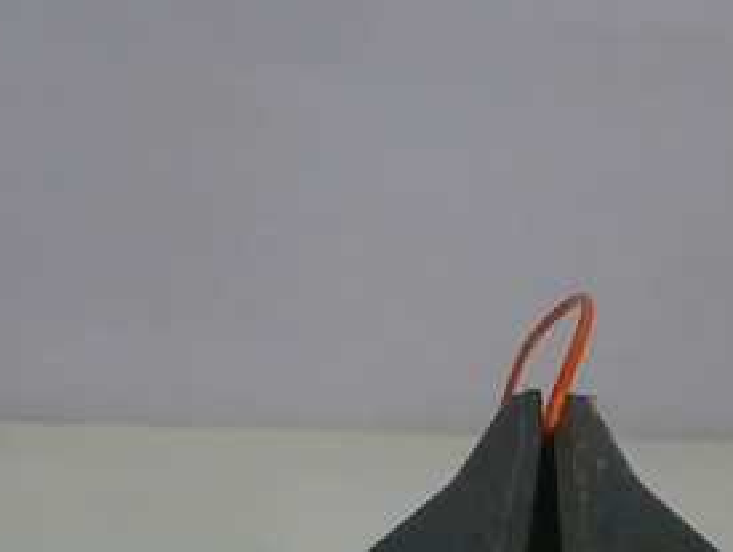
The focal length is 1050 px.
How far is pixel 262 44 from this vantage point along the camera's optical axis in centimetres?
63.0

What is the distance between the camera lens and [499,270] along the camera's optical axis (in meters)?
0.76

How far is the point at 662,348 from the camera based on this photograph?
81.9 cm

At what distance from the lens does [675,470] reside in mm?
881

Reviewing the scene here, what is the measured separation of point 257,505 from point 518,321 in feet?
0.81

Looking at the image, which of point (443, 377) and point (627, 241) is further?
point (443, 377)

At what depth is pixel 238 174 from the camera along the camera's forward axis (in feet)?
2.29

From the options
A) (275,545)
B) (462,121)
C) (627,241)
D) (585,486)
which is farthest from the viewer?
(275,545)

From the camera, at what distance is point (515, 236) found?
2.411 ft

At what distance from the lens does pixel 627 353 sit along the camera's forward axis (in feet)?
2.69

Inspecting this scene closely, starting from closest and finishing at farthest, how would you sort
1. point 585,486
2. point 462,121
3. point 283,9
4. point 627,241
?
point 585,486 → point 283,9 → point 462,121 → point 627,241

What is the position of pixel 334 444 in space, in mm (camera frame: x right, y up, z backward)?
(-24, -138, -875)

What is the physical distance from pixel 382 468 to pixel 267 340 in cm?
14.8

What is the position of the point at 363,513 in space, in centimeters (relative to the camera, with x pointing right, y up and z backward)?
(-0.1, -18.6, -83.0)

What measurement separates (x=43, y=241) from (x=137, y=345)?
11.3cm

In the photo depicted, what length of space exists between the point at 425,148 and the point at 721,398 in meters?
0.37

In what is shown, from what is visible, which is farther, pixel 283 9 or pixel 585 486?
pixel 283 9

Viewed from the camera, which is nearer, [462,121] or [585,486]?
[585,486]

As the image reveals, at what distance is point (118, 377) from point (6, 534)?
0.13 meters

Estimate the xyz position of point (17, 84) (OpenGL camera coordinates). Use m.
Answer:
(-0.198, 0.111, -0.652)

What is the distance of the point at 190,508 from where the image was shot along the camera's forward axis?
825mm

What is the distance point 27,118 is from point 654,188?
0.40 metres

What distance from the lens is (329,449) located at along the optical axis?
872 millimetres
